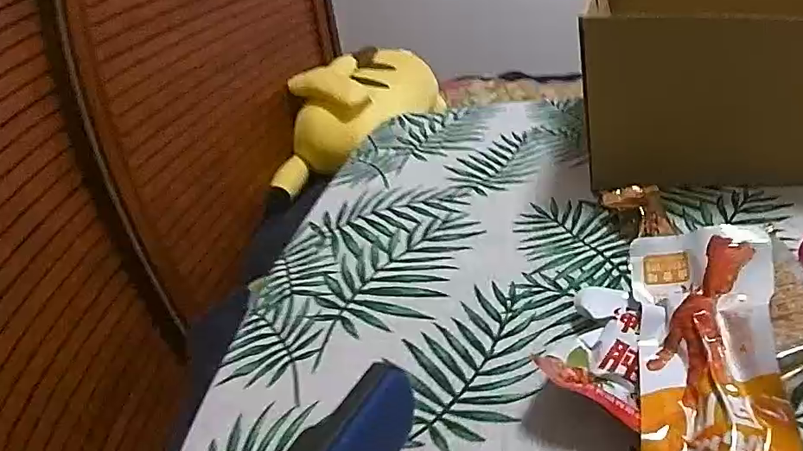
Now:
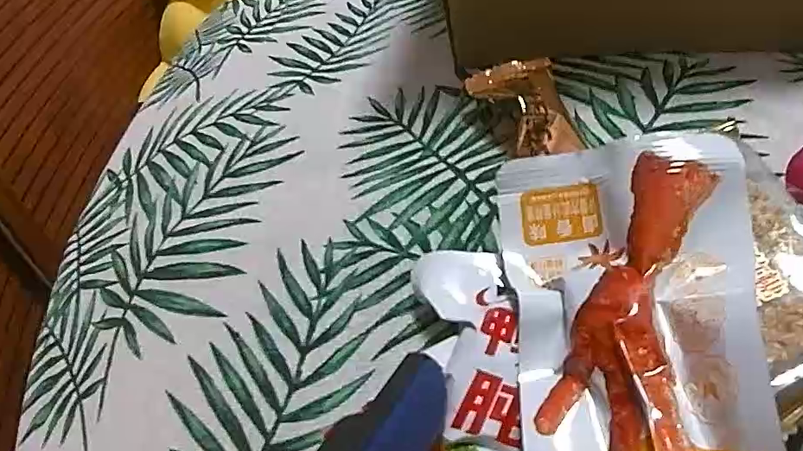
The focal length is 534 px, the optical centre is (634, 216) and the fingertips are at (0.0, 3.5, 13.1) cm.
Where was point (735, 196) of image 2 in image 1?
[764, 261]
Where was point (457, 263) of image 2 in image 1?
[602, 293]
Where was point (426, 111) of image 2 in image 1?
[574, 214]
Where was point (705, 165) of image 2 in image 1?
[749, 243]
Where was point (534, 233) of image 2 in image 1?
[650, 278]
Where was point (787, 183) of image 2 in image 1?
[799, 257]
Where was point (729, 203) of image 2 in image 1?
[761, 264]
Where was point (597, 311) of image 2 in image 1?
[684, 310]
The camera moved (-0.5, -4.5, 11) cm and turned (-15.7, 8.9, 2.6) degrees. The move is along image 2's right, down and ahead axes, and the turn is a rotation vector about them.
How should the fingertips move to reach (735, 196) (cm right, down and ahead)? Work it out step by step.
Match in image 1: (764, 261)
Lens distortion: small
With the camera's turn undone = (764, 261) rotated by (15.7, -8.9, -2.6) degrees = (678, 110)
Parallax in y = 110 − 196 = -86 px
Pixels from centre = 110 − 216 = -106 px
Depth = (focal length × move down − pixels from centre × move ahead) / parallax = (534 × (-4.5) − (-106) × 11) / (-86) = (-2403 − (-1166)) / (-86) = -1237 / (-86) = 14.4 cm
Right of the camera = (x − centre x) × depth / focal length = (735 − 634) × 14.4 / 534 = 2.7 cm
Down from the camera = (y − centre y) × depth / focal length = (196 − 216) × 14.4 / 534 = -0.5 cm
Offset = (right, down, depth) − fingertips = (2.7, -0.5, 14.4) − (0.0, 3.5, 13.1) = (2.7, -4.0, 1.3) cm
Between the fingers? no
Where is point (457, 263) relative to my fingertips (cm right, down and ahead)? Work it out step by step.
Match in image 1: (602, 293)
Lens distortion: small
With the camera's turn undone = (602, 293) rotated by (15.7, -8.9, -2.6) degrees = (517, 149)
Parallax in y = 149 − 263 = -114 px
Pixels from centre = 149 − 216 = -67 px
Depth = (focal length × move down − pixels from centre × move ahead) / parallax = (534 × (-4.5) − (-67) × 11) / (-114) = (-2403 − (-737)) / (-114) = -1666 / (-114) = 14.6 cm
Right of the camera ≈ -5.1 cm
Down from the camera ≈ 1.4 cm
Offset = (right, down, depth) − fingertips = (-5.1, 1.4, 14.6) − (0.0, 3.5, 13.1) = (-5.1, -2.1, 1.5) cm
Between the fingers? no
